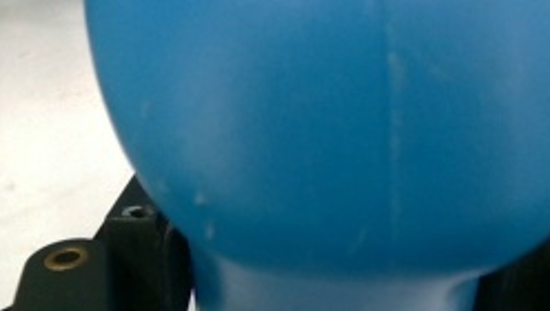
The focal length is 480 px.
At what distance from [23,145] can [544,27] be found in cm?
29.6

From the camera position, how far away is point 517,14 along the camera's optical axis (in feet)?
0.141

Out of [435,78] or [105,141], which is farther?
[105,141]

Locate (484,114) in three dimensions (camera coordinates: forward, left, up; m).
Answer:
(0.046, -0.020, 0.004)

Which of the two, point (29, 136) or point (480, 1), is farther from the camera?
point (29, 136)

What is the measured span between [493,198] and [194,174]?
3.1cm

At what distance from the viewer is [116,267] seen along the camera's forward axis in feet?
0.241

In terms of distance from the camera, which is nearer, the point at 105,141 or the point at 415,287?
the point at 415,287

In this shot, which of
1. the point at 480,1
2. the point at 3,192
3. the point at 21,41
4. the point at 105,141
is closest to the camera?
the point at 480,1

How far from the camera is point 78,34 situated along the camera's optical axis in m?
0.379

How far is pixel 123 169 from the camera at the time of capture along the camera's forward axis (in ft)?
0.867

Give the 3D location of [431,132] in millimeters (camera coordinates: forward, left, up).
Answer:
(46, -15, 2)

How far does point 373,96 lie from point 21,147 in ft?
0.942

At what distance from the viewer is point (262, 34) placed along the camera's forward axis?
0.141 ft

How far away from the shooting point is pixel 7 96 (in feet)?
1.056

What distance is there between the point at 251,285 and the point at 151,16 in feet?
0.117

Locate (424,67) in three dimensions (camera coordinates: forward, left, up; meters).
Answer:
(0.043, -0.013, 0.008)

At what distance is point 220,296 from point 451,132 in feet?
0.141

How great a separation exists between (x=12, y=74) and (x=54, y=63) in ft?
0.098

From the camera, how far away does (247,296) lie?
0.066 metres

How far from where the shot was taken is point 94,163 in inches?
10.62

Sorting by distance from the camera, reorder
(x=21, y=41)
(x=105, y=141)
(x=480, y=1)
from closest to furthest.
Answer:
(x=480, y=1)
(x=105, y=141)
(x=21, y=41)

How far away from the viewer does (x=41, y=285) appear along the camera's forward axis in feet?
0.208
